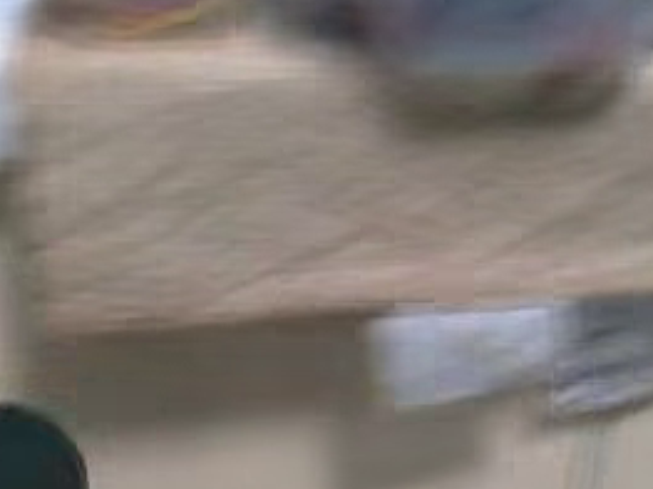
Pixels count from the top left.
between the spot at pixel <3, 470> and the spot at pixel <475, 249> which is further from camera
spot at pixel <475, 249>
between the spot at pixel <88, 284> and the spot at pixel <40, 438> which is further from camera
spot at pixel <88, 284>
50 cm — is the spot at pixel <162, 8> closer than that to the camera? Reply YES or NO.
YES
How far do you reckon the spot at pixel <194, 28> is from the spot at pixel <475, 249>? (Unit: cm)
12.0
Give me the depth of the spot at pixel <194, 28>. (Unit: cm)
33.5
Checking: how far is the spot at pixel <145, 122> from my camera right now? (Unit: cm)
30.9
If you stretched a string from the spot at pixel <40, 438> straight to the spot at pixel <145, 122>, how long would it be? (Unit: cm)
22.7
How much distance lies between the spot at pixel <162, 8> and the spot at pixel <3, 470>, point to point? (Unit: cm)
28.0
